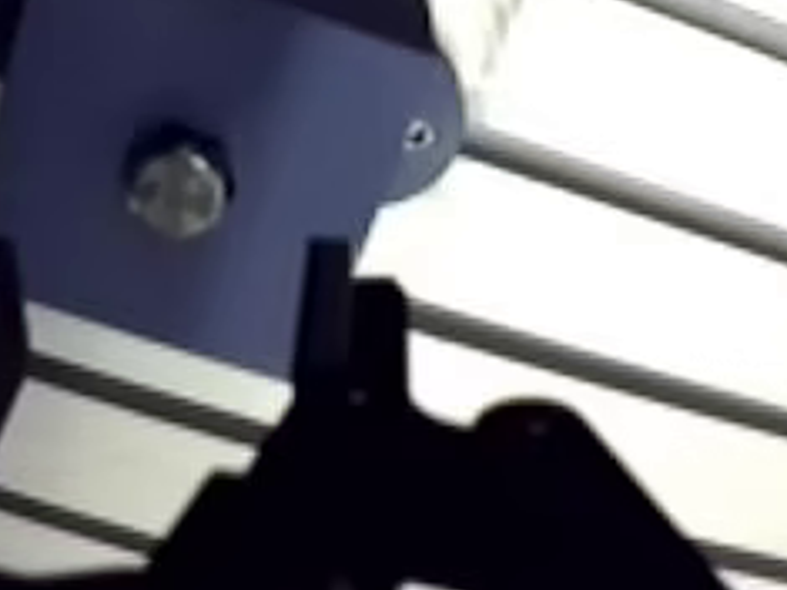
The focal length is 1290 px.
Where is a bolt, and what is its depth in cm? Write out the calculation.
Location: (179, 182)
Edge pixels: (128, 191), (229, 191)
Size in pixels = 229 - 128 = 101 px
Physical size ≈ 1.8 cm
Depth = focal length × physical size / size in pixels = 1290 × 1.8 / 101 = 23.0 cm
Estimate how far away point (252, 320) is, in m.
0.249
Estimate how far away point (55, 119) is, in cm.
23.3
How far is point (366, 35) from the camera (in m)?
0.229
